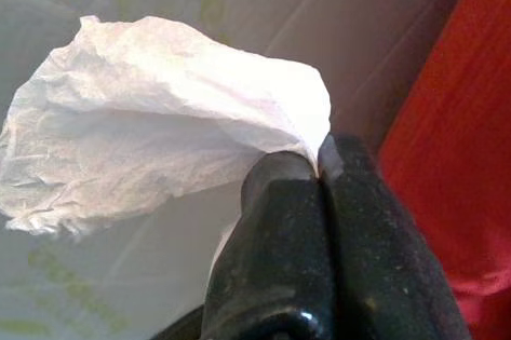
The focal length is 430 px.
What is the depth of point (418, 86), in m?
0.272
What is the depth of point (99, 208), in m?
0.107
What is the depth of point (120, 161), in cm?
10.3
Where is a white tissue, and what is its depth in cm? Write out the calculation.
Pixel: (143, 113)
Endpoints: (120, 23), (175, 196)
Span in the image = √((175 - 120)² + (196 - 23)²) = 182 px
Physical span ≈ 4.3 cm
Distance = focal length × physical span / span in the image = 430 × 4.3 / 182 = 10.2 cm
